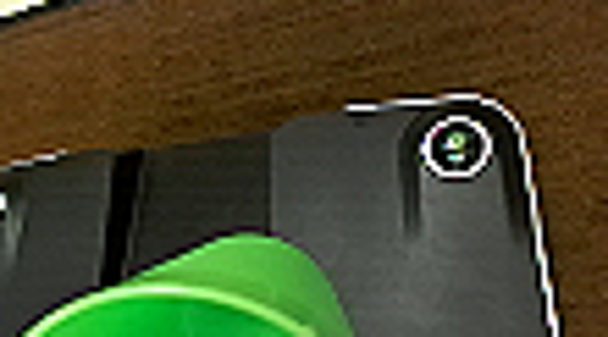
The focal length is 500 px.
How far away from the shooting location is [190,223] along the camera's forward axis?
554 mm

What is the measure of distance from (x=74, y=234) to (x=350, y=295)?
0.324 meters

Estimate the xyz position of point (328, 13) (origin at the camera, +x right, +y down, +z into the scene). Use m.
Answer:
(0.039, -0.248, 0.815)

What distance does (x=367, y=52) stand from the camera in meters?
0.783

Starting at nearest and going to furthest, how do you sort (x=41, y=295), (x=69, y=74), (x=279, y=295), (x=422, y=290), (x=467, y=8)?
(x=279, y=295)
(x=422, y=290)
(x=41, y=295)
(x=467, y=8)
(x=69, y=74)

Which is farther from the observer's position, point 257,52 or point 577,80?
point 257,52

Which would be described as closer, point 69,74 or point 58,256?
point 58,256

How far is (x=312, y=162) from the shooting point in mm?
486

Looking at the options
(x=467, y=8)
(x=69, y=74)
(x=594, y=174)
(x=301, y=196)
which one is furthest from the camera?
(x=69, y=74)

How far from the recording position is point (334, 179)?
1.559 ft

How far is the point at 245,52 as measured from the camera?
0.843m

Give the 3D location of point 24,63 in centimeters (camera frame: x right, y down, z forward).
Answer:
(-56.3, -21.2, 99.1)

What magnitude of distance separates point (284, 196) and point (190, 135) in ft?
1.318

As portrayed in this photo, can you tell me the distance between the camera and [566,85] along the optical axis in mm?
693

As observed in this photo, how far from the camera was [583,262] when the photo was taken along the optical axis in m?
0.639

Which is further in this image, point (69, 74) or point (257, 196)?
point (69, 74)

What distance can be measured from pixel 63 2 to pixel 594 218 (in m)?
1.006

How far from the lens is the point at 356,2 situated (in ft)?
2.645

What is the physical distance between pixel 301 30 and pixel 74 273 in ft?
1.673

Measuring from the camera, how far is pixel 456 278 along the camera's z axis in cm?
42.0

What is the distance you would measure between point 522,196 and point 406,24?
428 mm

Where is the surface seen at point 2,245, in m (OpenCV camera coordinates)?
(-0.362, 0.093, 0.581)

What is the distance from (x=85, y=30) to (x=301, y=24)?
44.1cm
